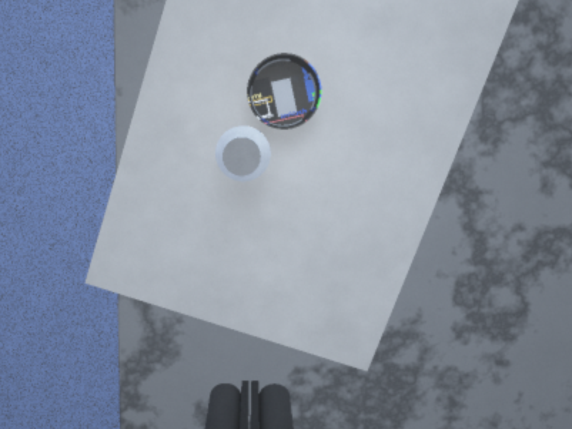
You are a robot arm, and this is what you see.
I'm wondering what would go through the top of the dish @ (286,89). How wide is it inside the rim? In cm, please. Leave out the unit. 7
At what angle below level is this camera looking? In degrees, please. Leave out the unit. 77
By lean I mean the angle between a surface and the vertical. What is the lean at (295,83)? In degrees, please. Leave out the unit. 90
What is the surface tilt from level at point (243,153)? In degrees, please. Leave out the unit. 0
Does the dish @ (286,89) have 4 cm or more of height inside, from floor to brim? no
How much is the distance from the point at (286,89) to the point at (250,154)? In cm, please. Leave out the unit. 13
